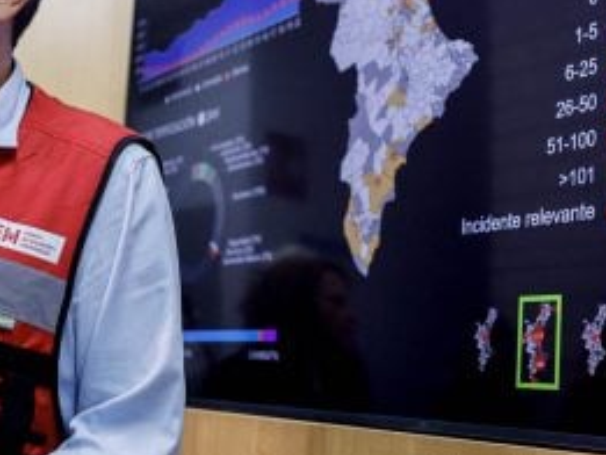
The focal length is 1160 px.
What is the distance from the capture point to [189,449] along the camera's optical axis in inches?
85.1

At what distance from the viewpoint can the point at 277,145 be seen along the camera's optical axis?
1.91 m

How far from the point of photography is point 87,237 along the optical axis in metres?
1.20

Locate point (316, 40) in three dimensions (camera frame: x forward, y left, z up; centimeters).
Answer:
(183, -2, 30)

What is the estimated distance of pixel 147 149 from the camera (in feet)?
4.24

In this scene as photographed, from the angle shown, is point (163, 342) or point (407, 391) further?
point (407, 391)

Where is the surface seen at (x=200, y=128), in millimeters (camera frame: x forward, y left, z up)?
(2150, 191, 184)

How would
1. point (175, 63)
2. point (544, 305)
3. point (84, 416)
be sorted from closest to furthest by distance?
point (84, 416) → point (544, 305) → point (175, 63)

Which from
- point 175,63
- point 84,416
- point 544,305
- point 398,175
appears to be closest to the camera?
point 84,416

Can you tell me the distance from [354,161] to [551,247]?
44cm

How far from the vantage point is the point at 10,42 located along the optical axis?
1.37 m

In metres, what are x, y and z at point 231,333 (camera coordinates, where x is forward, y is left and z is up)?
(1.98, 0.12, -0.18)

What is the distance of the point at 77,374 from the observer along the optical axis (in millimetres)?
1208

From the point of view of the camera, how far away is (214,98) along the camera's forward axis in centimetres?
211

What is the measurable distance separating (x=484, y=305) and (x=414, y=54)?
38 cm

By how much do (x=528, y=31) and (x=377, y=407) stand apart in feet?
1.82

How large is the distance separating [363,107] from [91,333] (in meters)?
0.67

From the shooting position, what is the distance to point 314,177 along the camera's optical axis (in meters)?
1.81

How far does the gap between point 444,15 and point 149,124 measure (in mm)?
940

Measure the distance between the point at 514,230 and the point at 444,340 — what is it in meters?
0.18

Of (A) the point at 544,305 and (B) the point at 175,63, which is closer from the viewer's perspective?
(A) the point at 544,305

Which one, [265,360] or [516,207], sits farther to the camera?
[265,360]

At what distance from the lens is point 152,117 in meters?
2.34
